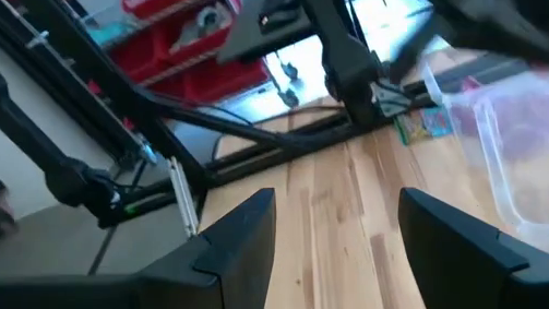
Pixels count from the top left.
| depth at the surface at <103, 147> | 318.4 centimeters |
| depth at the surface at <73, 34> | 56.0 centimeters |
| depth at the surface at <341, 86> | 56.8 centimeters |
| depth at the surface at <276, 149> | 72.4 centimeters |
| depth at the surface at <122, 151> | 322.3 centimeters |
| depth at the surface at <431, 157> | 54.2 centimeters |
